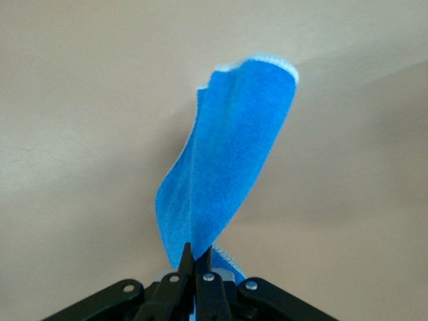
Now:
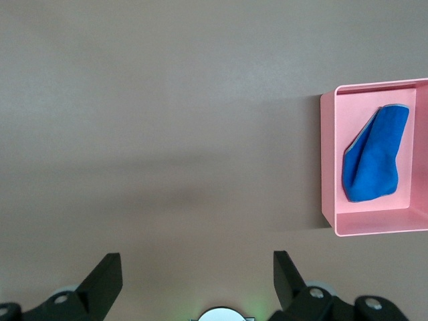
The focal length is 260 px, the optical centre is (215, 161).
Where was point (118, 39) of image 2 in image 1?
[100, 54]
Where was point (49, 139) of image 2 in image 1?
[41, 239]
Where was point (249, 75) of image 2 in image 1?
[332, 48]
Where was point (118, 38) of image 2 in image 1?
[99, 52]
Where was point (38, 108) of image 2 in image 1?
[10, 198]
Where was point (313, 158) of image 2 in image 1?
out of view
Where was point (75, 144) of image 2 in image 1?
[82, 235]
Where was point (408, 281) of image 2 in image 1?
out of view
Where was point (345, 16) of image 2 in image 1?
out of view
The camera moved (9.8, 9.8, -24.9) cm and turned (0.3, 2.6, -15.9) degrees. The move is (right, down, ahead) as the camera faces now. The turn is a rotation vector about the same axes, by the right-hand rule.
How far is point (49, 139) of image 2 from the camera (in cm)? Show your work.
Match in image 1: (41, 239)
Lens distortion: small
With the camera's turn undone = (41, 239) rotated by (-0.3, -2.6, 15.9) degrees = (8, 189)
Parallax in y = 189 - 139 = 50 px
Pixels from centre = 189 - 161 = 28 px
Depth = (focal length * move down - pixels from centre * move ahead) / parallax = (260 * 9.8 - 28 * (-24.9)) / 50 = (2548 - (-697.2)) / 50 = 3245.2 / 50 = 64.9 cm
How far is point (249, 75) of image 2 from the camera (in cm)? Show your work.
Match in image 1: (332, 48)
Lens distortion: small
With the camera's turn undone = (332, 48) rotated by (-0.3, -2.6, 15.9) degrees = (343, 86)
Parallax in x = 343 - 249 = 94 px
Pixels from centre = 343 - 215 = 128 px
Depth = (focal length * move right - pixels from centre * move ahead) / parallax = (260 * 9.8 - 128 * (-24.9)) / 94 = (2548 - (-3187.2)) / 94 = 5735.2 / 94 = 61.0 cm
